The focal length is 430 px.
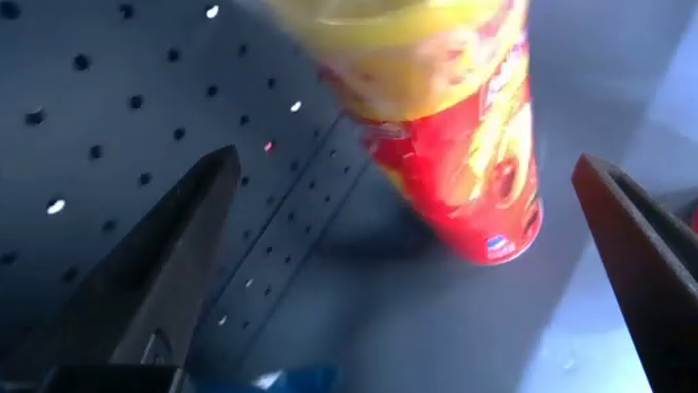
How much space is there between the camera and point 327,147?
271mm

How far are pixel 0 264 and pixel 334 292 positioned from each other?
0.175 meters

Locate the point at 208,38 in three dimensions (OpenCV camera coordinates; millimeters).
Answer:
(-58, -66, 183)

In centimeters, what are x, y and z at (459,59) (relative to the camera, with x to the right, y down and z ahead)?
(2.9, -3.6, 11.2)

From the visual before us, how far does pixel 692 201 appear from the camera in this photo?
0.234m

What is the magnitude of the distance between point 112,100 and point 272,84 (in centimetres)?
7.6

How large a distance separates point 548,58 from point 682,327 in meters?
0.283

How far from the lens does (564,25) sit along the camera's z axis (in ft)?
1.064

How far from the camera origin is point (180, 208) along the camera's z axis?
3.94 inches

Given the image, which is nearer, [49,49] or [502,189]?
[49,49]

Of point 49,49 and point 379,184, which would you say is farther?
point 379,184

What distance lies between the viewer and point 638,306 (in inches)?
3.63

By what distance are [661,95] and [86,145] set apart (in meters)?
0.324

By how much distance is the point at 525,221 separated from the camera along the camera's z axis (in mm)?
218

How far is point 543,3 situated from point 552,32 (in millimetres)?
36

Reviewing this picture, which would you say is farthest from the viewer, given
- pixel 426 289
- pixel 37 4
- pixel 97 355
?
pixel 426 289

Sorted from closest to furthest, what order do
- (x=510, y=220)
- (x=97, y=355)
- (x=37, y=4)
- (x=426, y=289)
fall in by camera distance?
(x=97, y=355) → (x=37, y=4) → (x=510, y=220) → (x=426, y=289)

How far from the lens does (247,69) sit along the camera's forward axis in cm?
20.3

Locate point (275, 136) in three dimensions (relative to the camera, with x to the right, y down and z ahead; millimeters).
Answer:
(-39, -32, 234)

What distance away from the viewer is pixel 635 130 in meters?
0.265

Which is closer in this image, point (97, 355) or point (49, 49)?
point (97, 355)

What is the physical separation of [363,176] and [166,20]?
17.6 centimetres

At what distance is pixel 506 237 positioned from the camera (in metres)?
0.217
